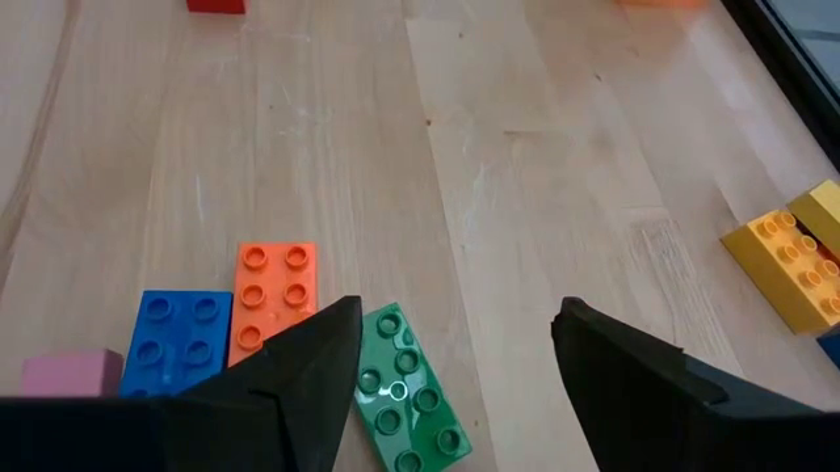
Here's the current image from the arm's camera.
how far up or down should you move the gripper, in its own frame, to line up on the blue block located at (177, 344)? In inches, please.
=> down: 1.3 in
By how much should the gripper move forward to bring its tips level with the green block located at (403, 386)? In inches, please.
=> 1.4 in
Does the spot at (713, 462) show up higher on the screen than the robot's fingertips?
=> no
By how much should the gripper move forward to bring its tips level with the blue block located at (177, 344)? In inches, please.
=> 1.3 in
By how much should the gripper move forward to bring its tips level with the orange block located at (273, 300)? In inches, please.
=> 2.0 in
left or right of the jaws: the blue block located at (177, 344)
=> left
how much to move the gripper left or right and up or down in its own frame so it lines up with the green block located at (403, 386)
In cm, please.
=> left: 1.7 cm, down: 5.2 cm
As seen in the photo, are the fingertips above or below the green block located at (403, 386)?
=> above
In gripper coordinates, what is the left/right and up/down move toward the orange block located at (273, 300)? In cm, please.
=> left: 6.8 cm, down: 2.5 cm
